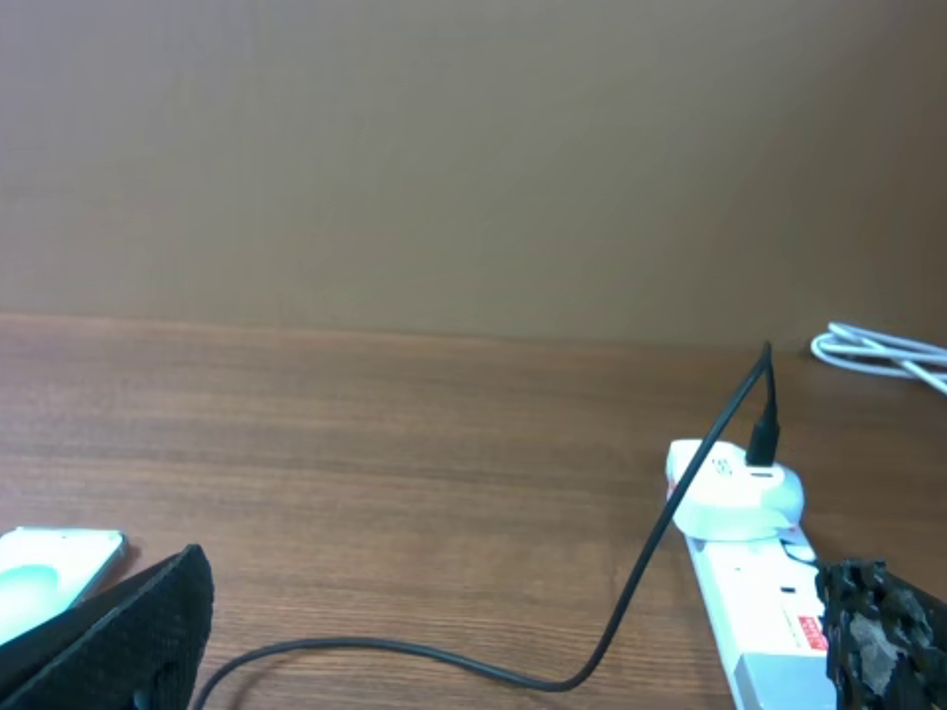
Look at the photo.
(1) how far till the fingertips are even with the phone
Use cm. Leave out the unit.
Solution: 17.5
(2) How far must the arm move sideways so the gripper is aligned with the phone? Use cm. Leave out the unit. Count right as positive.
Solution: -24.5
